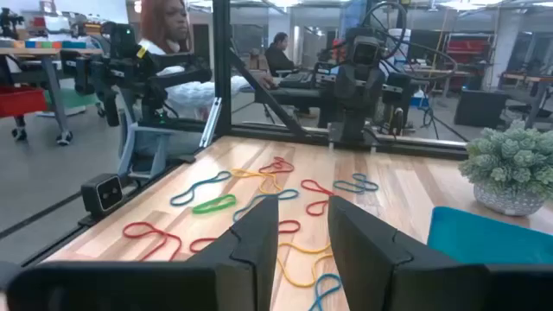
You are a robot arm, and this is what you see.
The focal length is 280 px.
> For the fingers to point straight at the teal bin at [477, 238], how much horizontal and vertical travel is needed?
Right 24.3 centimeters, down 16.4 centimeters.
> How far ahead of the fingertips, along the gripper's axis, is the spiky green plant?
28.6 centimeters.
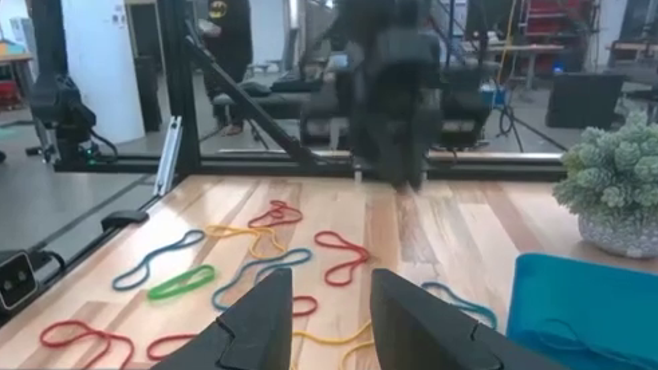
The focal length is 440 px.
> For the fingers to point straight at the teal bin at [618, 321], how much horizontal and vertical travel is needed?
Right 25.3 centimeters, down 15.0 centimeters.
> How far ahead of the fingertips, along the gripper's axis, is the spiky green plant?
30.4 centimeters.
